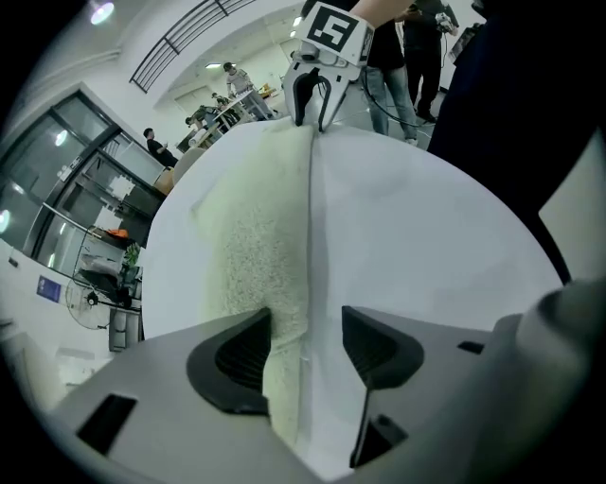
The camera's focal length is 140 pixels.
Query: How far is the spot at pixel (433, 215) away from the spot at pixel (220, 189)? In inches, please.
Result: approx 13.2 in
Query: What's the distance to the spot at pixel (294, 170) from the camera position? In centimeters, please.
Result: 19.1 cm, roughly.
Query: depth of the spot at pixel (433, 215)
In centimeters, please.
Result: 10.8 cm or so.
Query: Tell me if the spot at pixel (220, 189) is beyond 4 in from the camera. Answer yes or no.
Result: yes
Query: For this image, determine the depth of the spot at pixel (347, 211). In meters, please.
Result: Around 0.144 m.
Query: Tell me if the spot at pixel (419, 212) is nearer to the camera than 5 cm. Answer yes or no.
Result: no
